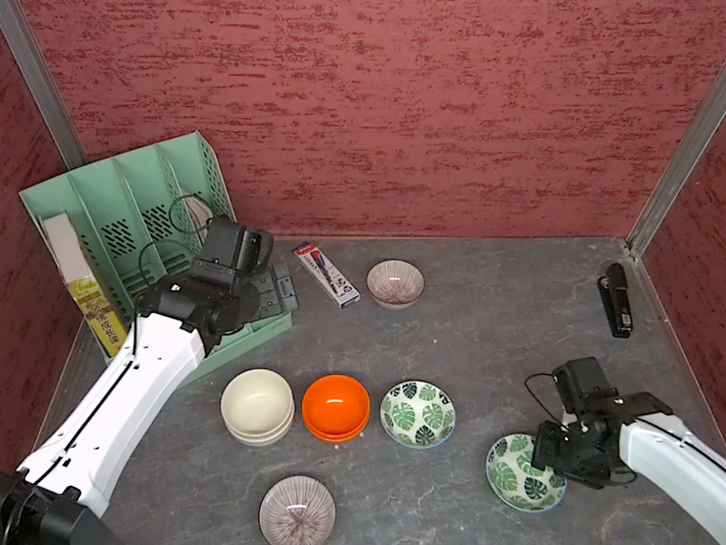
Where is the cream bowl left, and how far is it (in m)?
(258, 404), 0.927 m
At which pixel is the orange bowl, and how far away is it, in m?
(335, 409), 0.928 m
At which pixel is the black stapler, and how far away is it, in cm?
(613, 289), 113.3 cm
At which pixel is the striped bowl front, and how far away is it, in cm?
(297, 514), 84.3 cm
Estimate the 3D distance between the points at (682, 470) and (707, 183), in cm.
73.1
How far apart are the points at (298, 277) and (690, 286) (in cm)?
79.1
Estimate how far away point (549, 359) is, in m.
1.039
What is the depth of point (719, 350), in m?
1.007
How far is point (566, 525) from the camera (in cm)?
85.0
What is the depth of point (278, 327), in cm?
105.0
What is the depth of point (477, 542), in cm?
83.4
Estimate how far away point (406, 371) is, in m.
1.021
